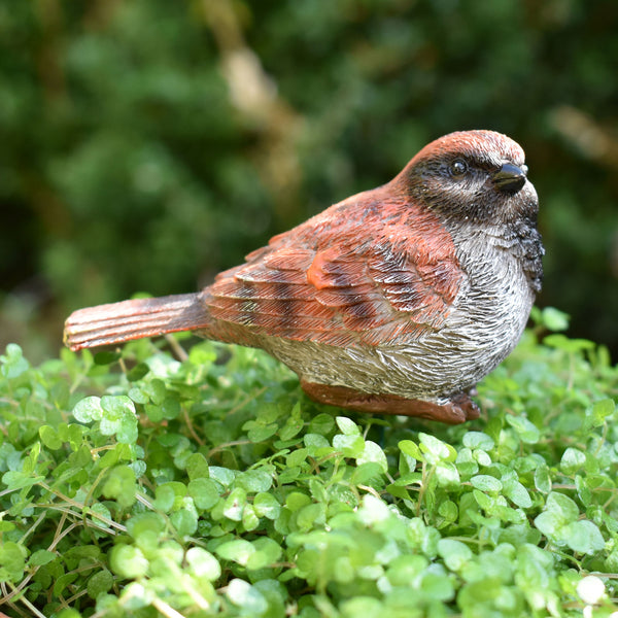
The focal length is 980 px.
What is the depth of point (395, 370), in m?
0.25
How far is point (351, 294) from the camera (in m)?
0.24
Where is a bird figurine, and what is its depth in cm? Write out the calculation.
Pixel: (378, 287)
Opposite edges: (73, 349), (539, 242)
Apparent size = sqrt((539 - 73)^2 + (349 - 242)^2) = 478 px
Physical size: about 12.1 cm
Distance = focal length * physical size / apparent size = 980 * 12.1 / 478 = 24.8 cm
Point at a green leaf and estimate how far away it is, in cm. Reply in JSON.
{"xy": [121, 485], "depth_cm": 20.9}
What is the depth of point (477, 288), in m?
0.24
